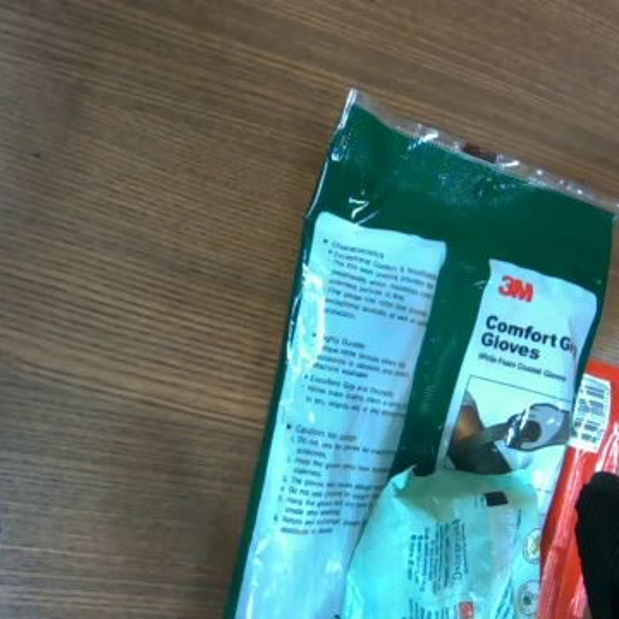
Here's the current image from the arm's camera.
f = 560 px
The barcode label near (x=594, y=392) sits 19.4cm from the gripper's fingertips.
